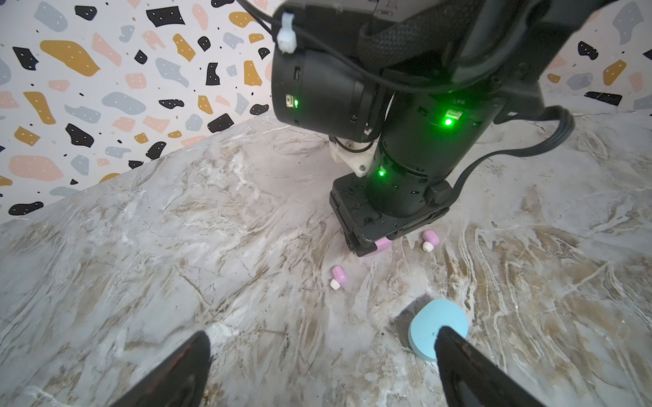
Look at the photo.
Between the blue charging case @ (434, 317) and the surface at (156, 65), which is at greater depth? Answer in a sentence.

It's the surface at (156, 65).

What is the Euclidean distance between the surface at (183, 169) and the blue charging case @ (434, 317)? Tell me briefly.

Around 0.488m, point to point.

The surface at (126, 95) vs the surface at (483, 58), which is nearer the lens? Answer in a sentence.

I'd say the surface at (483, 58).

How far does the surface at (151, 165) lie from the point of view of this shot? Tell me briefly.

Around 0.480m.

